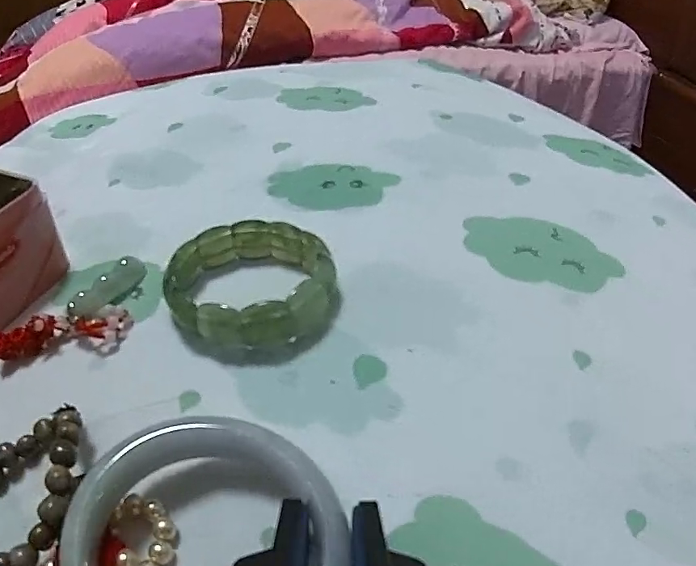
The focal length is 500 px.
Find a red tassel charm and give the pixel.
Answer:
[61,329]

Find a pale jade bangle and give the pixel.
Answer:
[195,442]

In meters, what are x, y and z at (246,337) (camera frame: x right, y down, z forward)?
(-0.033, 0.017, 0.160)

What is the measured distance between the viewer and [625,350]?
15.9cm

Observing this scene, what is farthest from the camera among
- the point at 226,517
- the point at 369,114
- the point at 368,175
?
the point at 369,114

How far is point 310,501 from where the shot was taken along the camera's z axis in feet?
0.36

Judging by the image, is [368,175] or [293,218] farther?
[368,175]

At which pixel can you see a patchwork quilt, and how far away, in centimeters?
(259, 18), 88.6 centimeters

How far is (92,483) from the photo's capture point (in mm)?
106

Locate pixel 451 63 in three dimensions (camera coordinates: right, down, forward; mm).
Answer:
(225, -490, 999)

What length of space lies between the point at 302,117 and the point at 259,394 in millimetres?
216

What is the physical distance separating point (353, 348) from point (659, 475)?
108 mm

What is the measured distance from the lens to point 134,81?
788mm

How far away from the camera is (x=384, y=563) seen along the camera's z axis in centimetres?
8.4

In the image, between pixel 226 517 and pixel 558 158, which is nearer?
pixel 226 517

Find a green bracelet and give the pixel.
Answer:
[251, 293]

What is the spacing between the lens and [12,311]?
7.21 inches

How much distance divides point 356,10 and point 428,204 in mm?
960

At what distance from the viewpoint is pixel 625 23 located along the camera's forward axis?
4.211ft

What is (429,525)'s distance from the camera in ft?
0.38

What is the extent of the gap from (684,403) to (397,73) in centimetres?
31.6
